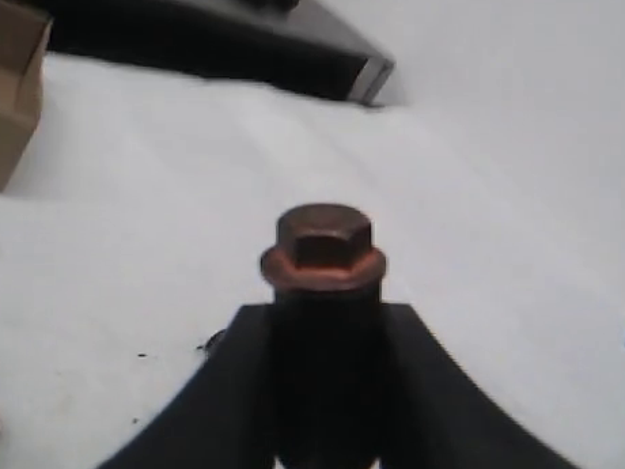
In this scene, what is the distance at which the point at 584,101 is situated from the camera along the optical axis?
79.8 centimetres

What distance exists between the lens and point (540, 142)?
835mm

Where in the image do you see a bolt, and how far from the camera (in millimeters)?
(324, 246), 101 millimeters

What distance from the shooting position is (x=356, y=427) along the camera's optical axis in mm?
109

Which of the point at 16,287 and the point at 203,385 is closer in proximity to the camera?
the point at 203,385

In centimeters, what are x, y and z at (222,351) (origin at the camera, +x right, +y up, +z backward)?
(-1.3, -1.7, -9.9)

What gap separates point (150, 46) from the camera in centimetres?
64.4

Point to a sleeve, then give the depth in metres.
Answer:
(324, 394), 0.106 metres

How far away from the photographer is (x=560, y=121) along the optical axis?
817 mm

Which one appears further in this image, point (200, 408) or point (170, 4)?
point (170, 4)

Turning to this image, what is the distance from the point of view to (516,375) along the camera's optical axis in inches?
20.22

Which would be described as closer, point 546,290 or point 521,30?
point 546,290

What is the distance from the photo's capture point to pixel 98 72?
1.779 ft

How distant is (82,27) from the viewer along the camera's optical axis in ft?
1.91

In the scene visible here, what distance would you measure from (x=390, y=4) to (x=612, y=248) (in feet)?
1.48

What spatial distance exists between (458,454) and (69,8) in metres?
0.58

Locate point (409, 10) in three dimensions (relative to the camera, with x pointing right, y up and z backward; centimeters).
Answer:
(13.9, 32.0, -93.4)

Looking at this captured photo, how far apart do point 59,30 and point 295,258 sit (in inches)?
21.51

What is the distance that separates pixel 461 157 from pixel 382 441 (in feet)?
2.71
